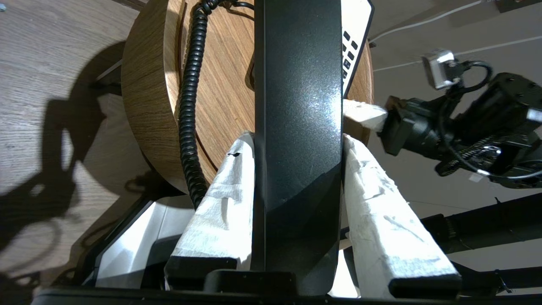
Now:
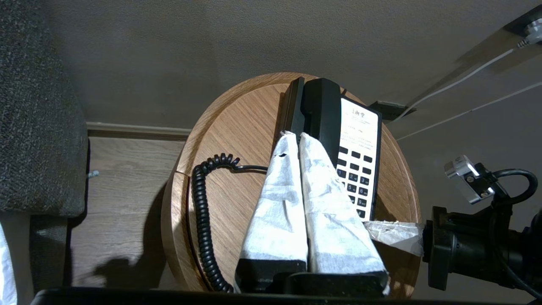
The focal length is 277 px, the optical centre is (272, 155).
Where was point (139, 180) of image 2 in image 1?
[67, 37]
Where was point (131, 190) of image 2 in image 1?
[54, 46]
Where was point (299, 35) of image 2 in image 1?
out of view
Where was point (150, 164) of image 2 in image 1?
[82, 21]
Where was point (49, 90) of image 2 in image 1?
out of view
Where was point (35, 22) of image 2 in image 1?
out of view
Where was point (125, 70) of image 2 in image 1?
out of view
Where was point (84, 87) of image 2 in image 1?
out of view
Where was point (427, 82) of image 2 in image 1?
[399, 15]
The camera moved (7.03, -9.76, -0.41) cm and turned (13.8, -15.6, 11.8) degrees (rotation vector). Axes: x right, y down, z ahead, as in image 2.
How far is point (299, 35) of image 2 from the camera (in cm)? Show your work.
Same point in image 1: out of view, so can't triangulate
Depth by eye ≈ 48.0 cm
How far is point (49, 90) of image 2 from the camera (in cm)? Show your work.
Same point in image 1: out of view, so can't triangulate
Depth by eye ≈ 38.3 cm
